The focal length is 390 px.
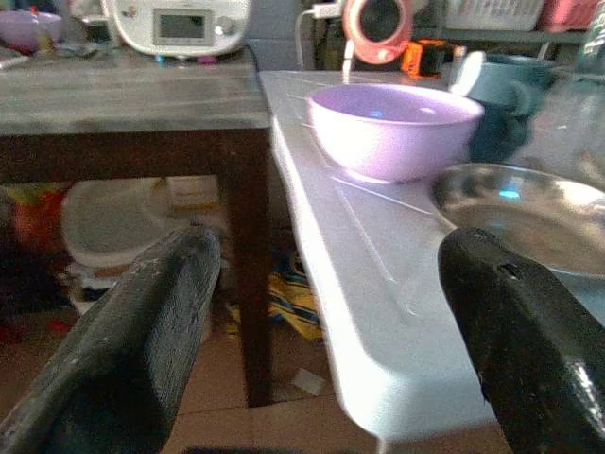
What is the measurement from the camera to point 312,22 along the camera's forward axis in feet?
3.042

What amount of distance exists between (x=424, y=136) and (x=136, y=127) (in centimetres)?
36.4

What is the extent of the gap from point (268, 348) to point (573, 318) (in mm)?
788

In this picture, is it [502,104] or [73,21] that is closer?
[502,104]

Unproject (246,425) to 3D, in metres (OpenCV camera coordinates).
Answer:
(-0.136, 0.454, 0.868)

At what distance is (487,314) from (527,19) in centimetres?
98.1

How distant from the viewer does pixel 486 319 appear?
0.077 metres

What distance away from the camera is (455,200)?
280mm

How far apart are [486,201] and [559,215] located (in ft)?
0.170

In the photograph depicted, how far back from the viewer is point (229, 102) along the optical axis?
54.9 cm

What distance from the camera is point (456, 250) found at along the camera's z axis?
0.299 feet

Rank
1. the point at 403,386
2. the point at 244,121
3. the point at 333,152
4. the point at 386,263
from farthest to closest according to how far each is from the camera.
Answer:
the point at 244,121, the point at 333,152, the point at 386,263, the point at 403,386

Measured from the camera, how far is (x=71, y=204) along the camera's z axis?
104.6 cm

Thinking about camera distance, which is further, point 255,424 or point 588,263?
point 255,424

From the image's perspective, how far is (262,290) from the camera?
701 millimetres

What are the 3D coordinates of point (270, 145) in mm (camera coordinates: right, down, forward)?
(-49, -112, 540)

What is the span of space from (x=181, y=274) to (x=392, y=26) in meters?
0.800

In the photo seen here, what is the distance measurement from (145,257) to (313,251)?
19.4cm

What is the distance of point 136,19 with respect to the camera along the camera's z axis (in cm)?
76.9

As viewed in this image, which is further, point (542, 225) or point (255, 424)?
point (255, 424)

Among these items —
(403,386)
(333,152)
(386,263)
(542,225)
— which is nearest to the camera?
(403,386)

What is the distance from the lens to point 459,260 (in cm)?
8.8

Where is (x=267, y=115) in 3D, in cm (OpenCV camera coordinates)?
(-5.2, -14.5, 51.0)
